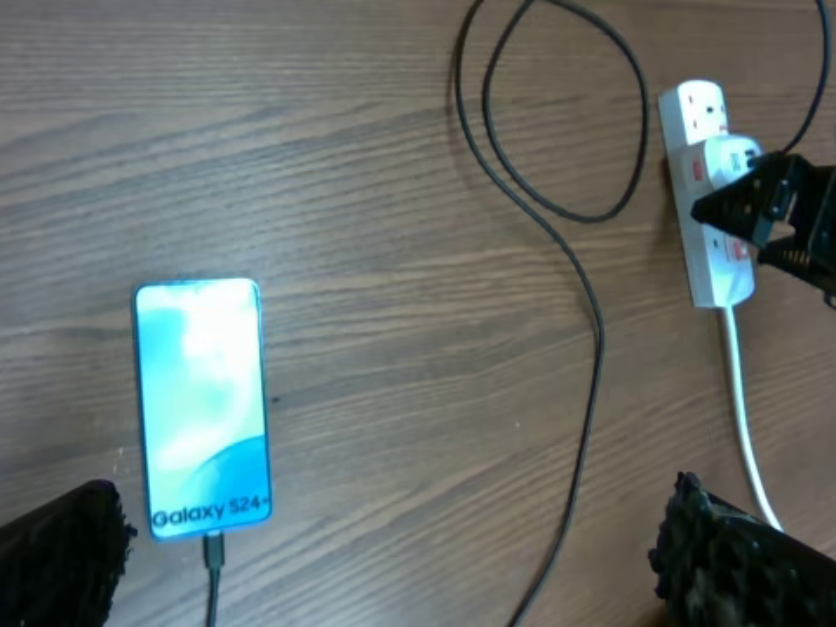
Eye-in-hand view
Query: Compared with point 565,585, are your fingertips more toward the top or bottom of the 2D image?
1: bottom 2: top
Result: 2
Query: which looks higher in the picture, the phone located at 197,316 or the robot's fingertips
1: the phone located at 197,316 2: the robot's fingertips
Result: 1
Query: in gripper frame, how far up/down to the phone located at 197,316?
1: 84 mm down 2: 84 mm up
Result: 1
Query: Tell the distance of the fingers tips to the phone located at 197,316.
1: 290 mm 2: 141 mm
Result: 1
